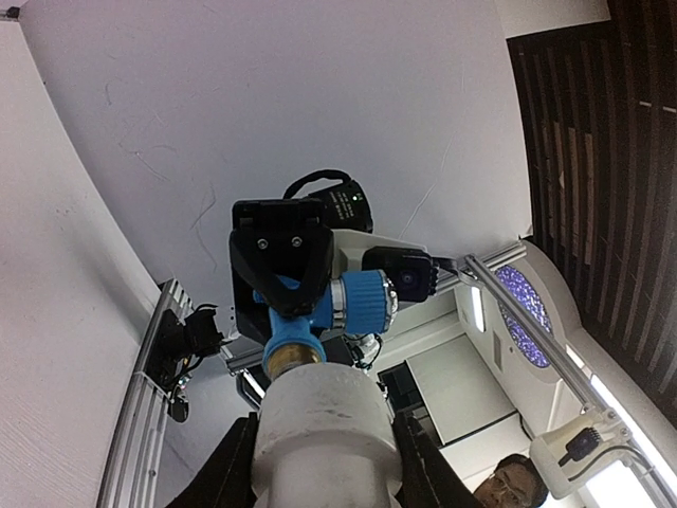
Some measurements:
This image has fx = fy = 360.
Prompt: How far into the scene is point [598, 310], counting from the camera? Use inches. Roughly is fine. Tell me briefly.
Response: Somewhere near 84 inches.

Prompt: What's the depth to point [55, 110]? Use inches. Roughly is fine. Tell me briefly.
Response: Around 22 inches.

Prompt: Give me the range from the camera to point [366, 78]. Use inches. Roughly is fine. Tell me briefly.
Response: Roughly 27 inches from the viewpoint.

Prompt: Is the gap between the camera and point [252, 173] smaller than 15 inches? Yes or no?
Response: no

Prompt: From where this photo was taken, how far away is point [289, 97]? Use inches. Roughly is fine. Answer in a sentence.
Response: The depth is 26 inches.

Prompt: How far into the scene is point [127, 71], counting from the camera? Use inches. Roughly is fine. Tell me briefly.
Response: About 23 inches from the camera.

